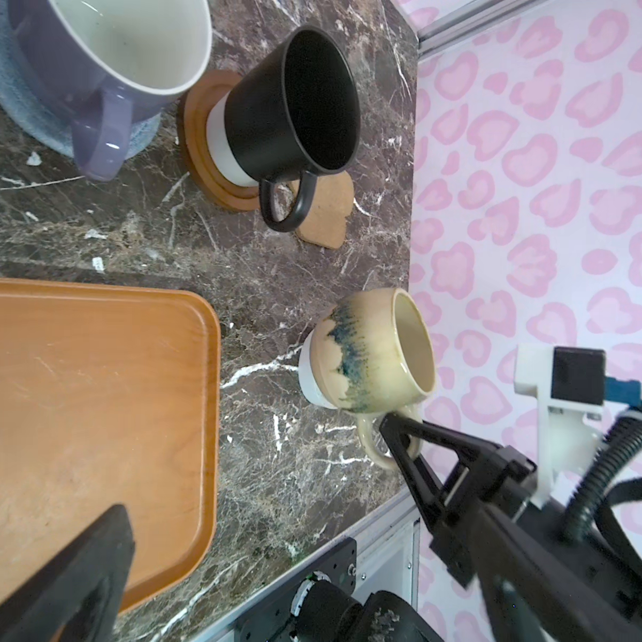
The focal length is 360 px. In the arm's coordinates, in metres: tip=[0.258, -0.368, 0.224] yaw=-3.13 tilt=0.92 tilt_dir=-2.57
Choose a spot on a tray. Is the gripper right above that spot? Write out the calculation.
Tray: at (3, 404)
Going straight down, the gripper lands at: (52, 398)
Offset right in the picture ≈ -0.025 m
Offset up in the picture ≈ 0.001 m
Picture right, in the arm's axes = (cos(yaw), sin(yaw)) = (cos(-3.13), sin(-3.13)) = (-1.000, -0.012)
Picture up, in the arm's axes = (-sin(yaw), cos(yaw)) = (0.012, -1.000)
Move = offset right × picture right + offset up × picture up = -0.025 × (-1.000, -0.012) + 0.001 × (0.012, -1.000) = (0.025, -0.001) m
Target = tip + move = (0.258, -0.368) + (0.025, -0.001) = (0.283, -0.369) m
Distance to move = √(0.025² + (-0.001)²) = 0.025 m
Lined up (within 0.02 m)? 0.025 ≥ 0.02, so no
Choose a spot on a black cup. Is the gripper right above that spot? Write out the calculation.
Black cup: at (296, 90)
Going straight down, the gripper lands at: (52, 398)
Offset right in the picture ≈ 0.153 m
Offset up in the picture ≈ 0.219 m
Picture right, in the arm's axes = (cos(yaw), sin(yaw)) = (cos(-3.13), sin(-3.13)) = (-1.000, -0.012)
Picture up, in the arm's axes = (-sin(yaw), cos(yaw)) = (0.012, -1.000)
Move = offset right × picture right + offset up × picture up = 0.153 × (-1.000, -0.012) + 0.219 × (0.012, -1.000) = (-0.150, -0.221) m
Target = tip + move = (0.258, -0.368) + (-0.150, -0.221) = (0.108, -0.589) m
Distance to move = √((-0.150)² + (-0.221)²) = 0.267 m
Lined up (within 0.02 m)? 0.267 ≥ 0.02, so no
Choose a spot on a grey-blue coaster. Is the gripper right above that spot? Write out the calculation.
Grey-blue coaster: at (28, 112)
Going straight down, the gripper lands at: (52, 398)
Offset right in the picture ≈ -0.010 m
Offset up in the picture ≈ 0.164 m
Picture right, in the arm's axes = (cos(yaw), sin(yaw)) = (cos(-3.13), sin(-3.13)) = (-1.000, -0.012)
Picture up, in the arm's axes = (-sin(yaw), cos(yaw)) = (0.012, -1.000)
Move = offset right × picture right + offset up × picture up = -0.010 × (-1.000, -0.012) + 0.164 × (0.012, -1.000) = (0.012, -0.164) m
Target = tip + move = (0.258, -0.368) + (0.012, -0.164) = (0.270, -0.532) m
Distance to move = √(0.012² + (-0.164)²) = 0.164 m
Lined up (within 0.02 m)? 0.164 ≥ 0.02, so no
